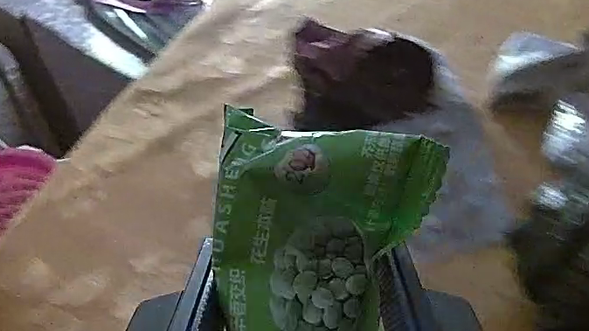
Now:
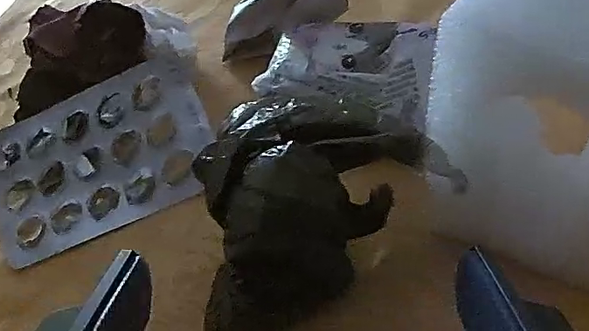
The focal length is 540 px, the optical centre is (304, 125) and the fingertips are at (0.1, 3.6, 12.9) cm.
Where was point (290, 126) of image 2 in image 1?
out of view
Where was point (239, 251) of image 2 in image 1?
[562, 326]
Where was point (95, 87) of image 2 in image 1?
[386, 127]
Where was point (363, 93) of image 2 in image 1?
out of view
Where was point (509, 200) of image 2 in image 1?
out of view
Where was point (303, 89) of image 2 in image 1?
out of view
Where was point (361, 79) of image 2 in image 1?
out of view
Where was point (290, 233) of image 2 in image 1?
out of view
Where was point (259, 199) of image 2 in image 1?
out of view
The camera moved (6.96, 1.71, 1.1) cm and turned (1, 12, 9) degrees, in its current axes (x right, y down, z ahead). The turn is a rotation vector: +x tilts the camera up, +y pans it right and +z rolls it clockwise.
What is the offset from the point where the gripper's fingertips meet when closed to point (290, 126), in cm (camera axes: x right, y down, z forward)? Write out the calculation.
In image 1: out of view, so can't triangulate
Depth ≈ 14.9 cm
Right of the camera = (x − centre x) × depth / focal length = (290 − 304) × 14.9 / 540 = -0.4 cm
Down from the camera = (y − centre y) × depth / focal length = (126 − 125) × 14.9 / 540 = 0.0 cm
Offset = (right, down, depth) − fingertips = (-0.4, 0.0, 14.9) − (0.1, 3.6, 12.9) = (-0.5, -3.6, 2.0) cm
Would closing now pinch that exact spot? no
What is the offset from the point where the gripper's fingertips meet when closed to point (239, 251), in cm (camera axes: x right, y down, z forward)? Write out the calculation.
In image 1: (562, 326)
Lens distortion: too large to triangulate
Depth ≈ 13.5 cm
Right of the camera = (x − centre x) × depth / focal length = (239 − 304) × 13.5 / 540 = -1.6 cm
Down from the camera = (y − centre y) × depth / focal length = (251 − 125) × 13.5 / 540 = 3.1 cm
Offset = (right, down, depth) − fingertips = (-1.6, 3.1, 13.5) − (0.1, 3.6, 12.9) = (-1.7, -0.5, 0.6) cm
Would closing now pinch that exact spot? maybe
